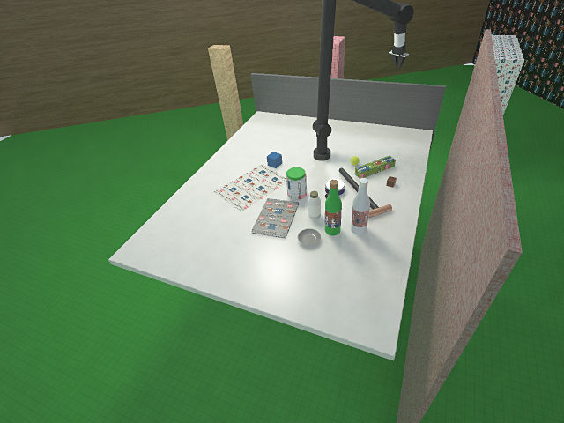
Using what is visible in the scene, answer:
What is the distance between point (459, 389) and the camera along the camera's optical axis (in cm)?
162.3

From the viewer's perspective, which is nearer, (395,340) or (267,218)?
(395,340)

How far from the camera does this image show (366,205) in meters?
1.149

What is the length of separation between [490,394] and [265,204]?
1.424m

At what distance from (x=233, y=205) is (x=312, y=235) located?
39.1 cm

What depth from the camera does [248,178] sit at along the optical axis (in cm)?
157.4

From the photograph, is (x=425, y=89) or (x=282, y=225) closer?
(x=282, y=225)

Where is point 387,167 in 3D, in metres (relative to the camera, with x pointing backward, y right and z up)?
(-1.530, 0.489, 0.202)

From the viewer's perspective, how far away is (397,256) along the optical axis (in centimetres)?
114.9

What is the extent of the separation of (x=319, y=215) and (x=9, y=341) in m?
2.104

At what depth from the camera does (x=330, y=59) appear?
134.1cm

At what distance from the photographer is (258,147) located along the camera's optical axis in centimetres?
178.1

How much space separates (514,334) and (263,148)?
1702 mm

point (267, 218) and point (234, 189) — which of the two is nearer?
point (267, 218)

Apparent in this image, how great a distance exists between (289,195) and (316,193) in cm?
18.7

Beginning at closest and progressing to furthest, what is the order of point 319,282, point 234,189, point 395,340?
point 395,340
point 319,282
point 234,189

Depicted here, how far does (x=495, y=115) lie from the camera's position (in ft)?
2.829

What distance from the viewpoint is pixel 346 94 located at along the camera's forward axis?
182.4cm

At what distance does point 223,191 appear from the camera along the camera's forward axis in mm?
1512

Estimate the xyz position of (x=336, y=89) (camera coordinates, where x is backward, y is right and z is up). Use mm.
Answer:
(-1828, 300, 676)

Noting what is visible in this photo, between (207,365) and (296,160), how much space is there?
3.973 feet

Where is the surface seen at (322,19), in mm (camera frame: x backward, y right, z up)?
(-1256, 156, 730)

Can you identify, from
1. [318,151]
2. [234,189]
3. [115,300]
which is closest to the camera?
[234,189]
